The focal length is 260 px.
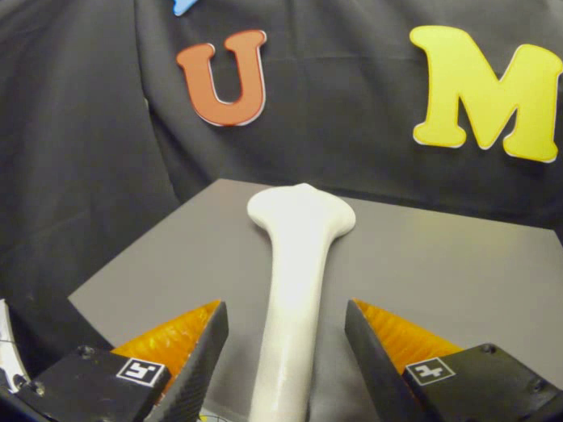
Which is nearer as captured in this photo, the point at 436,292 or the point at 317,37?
the point at 436,292

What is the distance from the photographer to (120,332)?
174mm

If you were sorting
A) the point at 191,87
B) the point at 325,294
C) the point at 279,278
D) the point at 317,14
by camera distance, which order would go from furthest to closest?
1. the point at 191,87
2. the point at 317,14
3. the point at 325,294
4. the point at 279,278

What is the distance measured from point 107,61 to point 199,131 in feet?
1.42

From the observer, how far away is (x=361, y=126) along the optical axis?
0.53m

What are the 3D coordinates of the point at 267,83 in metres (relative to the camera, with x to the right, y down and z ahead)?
(-0.036, -0.351, 0.554)

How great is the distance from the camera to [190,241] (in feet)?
0.96

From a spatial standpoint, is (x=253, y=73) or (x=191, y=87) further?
(x=191, y=87)

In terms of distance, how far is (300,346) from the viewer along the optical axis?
135mm

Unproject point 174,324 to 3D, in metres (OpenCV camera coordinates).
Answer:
(-0.055, 0.066, 0.112)

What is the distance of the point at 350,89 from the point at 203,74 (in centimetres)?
40.2

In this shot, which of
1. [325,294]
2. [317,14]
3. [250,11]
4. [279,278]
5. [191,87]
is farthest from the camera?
[191,87]

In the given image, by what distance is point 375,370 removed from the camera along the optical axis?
0.09 metres

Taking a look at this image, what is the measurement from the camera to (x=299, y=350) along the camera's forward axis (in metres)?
0.13

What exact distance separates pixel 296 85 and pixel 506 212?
63.3 cm

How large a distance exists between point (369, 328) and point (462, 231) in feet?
0.76

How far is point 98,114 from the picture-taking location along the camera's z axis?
0.58 metres

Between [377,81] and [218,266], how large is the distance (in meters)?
0.50

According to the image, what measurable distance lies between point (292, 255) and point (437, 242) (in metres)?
0.17

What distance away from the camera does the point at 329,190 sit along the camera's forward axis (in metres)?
0.68

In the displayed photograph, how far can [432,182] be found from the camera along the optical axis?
1.765 feet

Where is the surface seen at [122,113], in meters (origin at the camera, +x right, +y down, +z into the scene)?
(-0.507, -0.347, 0.650)
